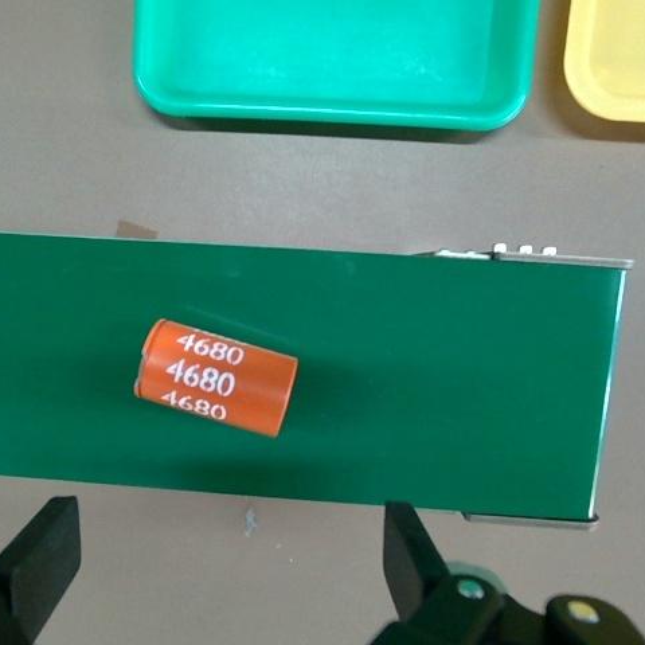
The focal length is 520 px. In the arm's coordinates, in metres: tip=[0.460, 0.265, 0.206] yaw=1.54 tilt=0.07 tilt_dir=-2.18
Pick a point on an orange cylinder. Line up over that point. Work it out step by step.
Orange cylinder: pixel (200, 372)
Where the gripper would land: (270, 384)
Gap right in the picture ≈ -0.024 m
Gap up in the picture ≈ 0.032 m
Picture right, in the arm's axes = (cos(yaw), sin(yaw)) = (cos(1.54), sin(1.54)) = (0.031, 1.000)
Picture up, in the arm's axes = (-sin(yaw), cos(yaw)) = (-1.000, 0.031)
Move = gap right × picture right + gap up × picture up = -0.024 × (0.031, 1.000) + 0.032 × (-1.000, 0.031) = (-0.033, -0.023) m
Target = tip + move = (0.460, 0.265) + (-0.033, -0.023) = (0.427, 0.242) m
Distance to move = √((-0.033)² + (-0.023)²) = 0.040 m
Lined up already (within 0.02 m)? 0.040 ≥ 0.02, so no
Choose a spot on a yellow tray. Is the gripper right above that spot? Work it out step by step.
Yellow tray: pixel (630, 61)
Where the gripper would land: (270, 384)
Gap right in the picture ≈ 0.242 m
Gap up in the picture ≈ 0.215 m
Picture right, in the arm's axes = (cos(yaw), sin(yaw)) = (cos(1.54), sin(1.54)) = (0.031, 1.000)
Picture up, in the arm's axes = (-sin(yaw), cos(yaw)) = (-1.000, 0.031)
Move = gap right × picture right + gap up × picture up = 0.242 × (0.031, 1.000) + 0.215 × (-1.000, 0.031) = (-0.207, 0.249) m
Target = tip + move = (0.460, 0.265) + (-0.207, 0.249) = (0.253, 0.514) m
Distance to move = √((-0.207)² + 0.249²) = 0.324 m
Lined up (within 0.02 m)? 0.324 ≥ 0.02, so no
